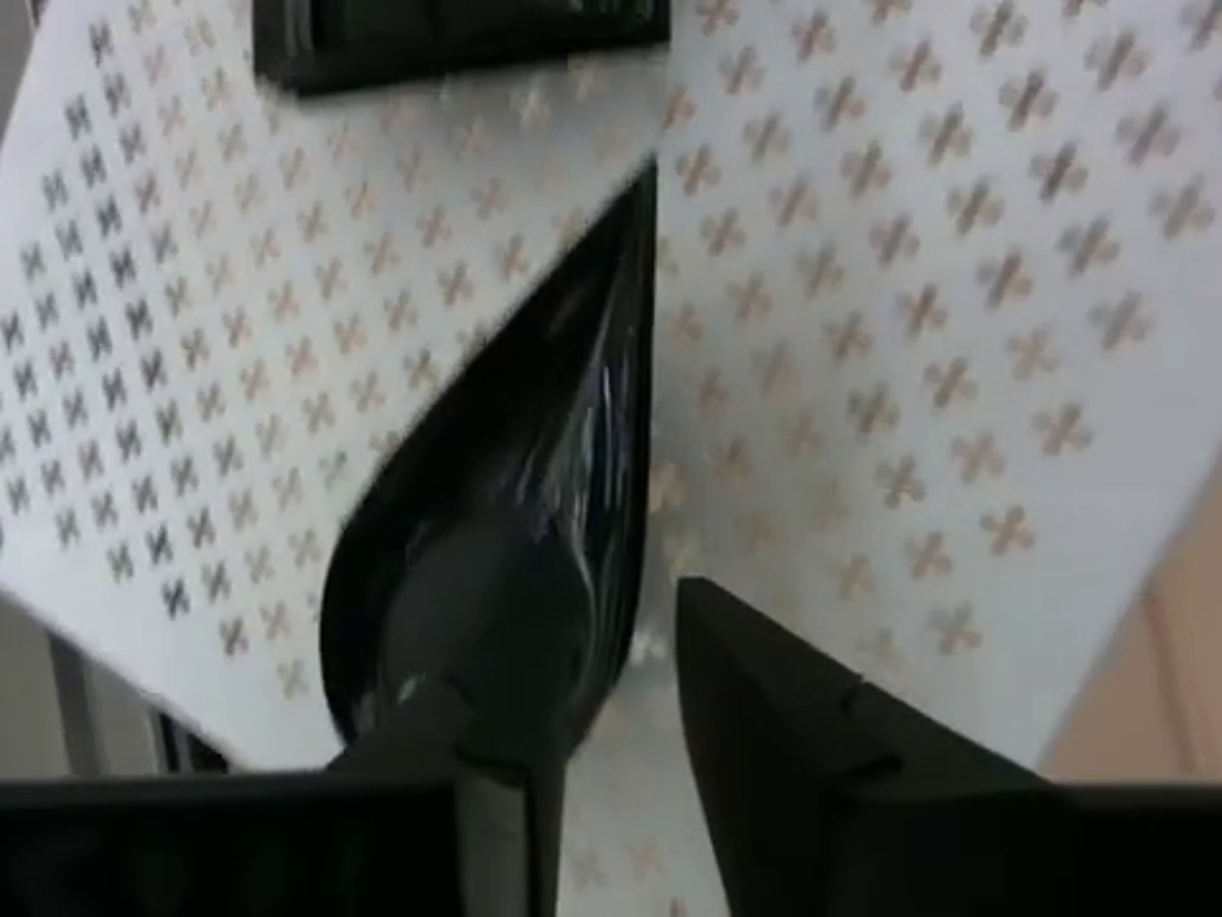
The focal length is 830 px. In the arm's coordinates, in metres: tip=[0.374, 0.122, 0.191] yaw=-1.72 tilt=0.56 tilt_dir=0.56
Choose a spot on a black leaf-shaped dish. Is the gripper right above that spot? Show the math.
Black leaf-shaped dish: at (510, 510)
Spot straight below the gripper: (650, 604)
Gap right in the image ≈ -0.019 m
Gap up in the image ≈ 0.013 m
Image right, in the arm's axes = (cos(yaw), sin(yaw)) = (cos(-1.72), sin(-1.72)) = (-0.149, -0.989)
Image up, in the arm's axes = (-sin(yaw), cos(yaw)) = (0.989, -0.149)
Move = gap right × image right + gap up × image up = -0.019 × (-0.149, -0.989) + 0.013 × (0.989, -0.149) = (0.016, 0.017) m
New position = tip + move = (0.374, 0.122) + (0.016, 0.017) = (0.390, 0.139) m
Length of the move = √(0.016² + 0.017²) = 0.023 m
Lined up (within 0.02 m)? 0.023 ≥ 0.02, so no
